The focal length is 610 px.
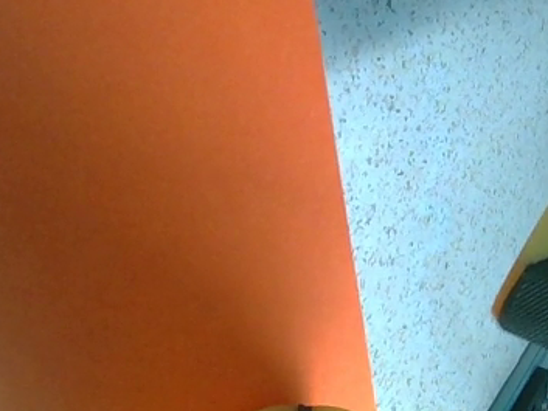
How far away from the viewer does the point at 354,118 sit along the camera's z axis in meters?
0.214

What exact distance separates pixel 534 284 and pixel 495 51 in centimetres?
23.4

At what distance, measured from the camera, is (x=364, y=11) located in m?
0.207

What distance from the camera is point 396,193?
25.0 centimetres

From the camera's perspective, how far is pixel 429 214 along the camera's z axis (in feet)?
0.915

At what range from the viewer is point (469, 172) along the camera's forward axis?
1.018 feet

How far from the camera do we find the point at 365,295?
0.244m

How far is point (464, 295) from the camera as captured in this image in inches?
13.34

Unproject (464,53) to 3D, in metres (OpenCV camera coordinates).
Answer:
(0.089, -0.071, 0.280)

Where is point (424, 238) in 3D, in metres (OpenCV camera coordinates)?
(0.071, 0.015, 0.280)

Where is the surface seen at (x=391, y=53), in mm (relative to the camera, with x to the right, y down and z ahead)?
(45, -57, 228)

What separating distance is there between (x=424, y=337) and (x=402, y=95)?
0.423 feet

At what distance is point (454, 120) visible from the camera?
283mm

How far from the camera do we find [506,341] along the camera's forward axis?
424mm
